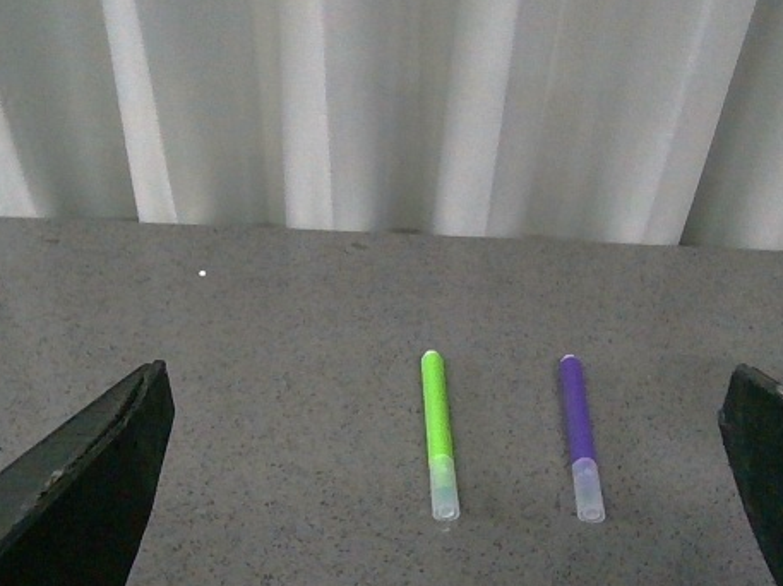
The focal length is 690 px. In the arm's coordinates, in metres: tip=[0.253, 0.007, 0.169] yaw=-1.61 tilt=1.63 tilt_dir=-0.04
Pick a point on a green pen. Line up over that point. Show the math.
Green pen: at (436, 430)
Going straight down, the gripper lands: below the picture
Offset right in the picture ~ 0.035 m
Offset up in the picture ~ 0.259 m
Picture right, in the arm's axes = (cos(yaw), sin(yaw)) = (cos(-1.61), sin(-1.61)) = (-0.039, -0.999)
Picture up, in the arm's axes = (-sin(yaw), cos(yaw)) = (0.999, -0.039)
Move = offset right * picture right + offset up * picture up = 0.035 * (-0.039, -0.999) + 0.259 * (0.999, -0.039) = (0.257, -0.045) m
Goal = tip + move = (0.253, 0.007) + (0.257, -0.045) = (0.510, -0.038) m
Distance to move = sqrt(0.257**2 + (-0.045)**2) = 0.261 m
Lined up before moving (within 0.02 m)? 0.261 >= 0.02, so no
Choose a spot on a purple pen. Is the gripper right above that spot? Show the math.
Purple pen: at (579, 434)
Going straight down, the gripper lands: below the picture
Offset right in the picture ~ 0.129 m
Offset up in the picture ~ 0.260 m
Picture right, in the arm's axes = (cos(yaw), sin(yaw)) = (cos(-1.61), sin(-1.61)) = (-0.039, -0.999)
Picture up, in the arm's axes = (-sin(yaw), cos(yaw)) = (0.999, -0.039)
Move = offset right * picture right + offset up * picture up = 0.129 * (-0.039, -0.999) + 0.260 * (0.999, -0.039) = (0.255, -0.139) m
Goal = tip + move = (0.253, 0.007) + (0.255, -0.139) = (0.508, -0.132) m
Distance to move = sqrt(0.255**2 + (-0.139)**2) = 0.290 m
Lined up (within 0.02 m)? 0.290 >= 0.02, so no
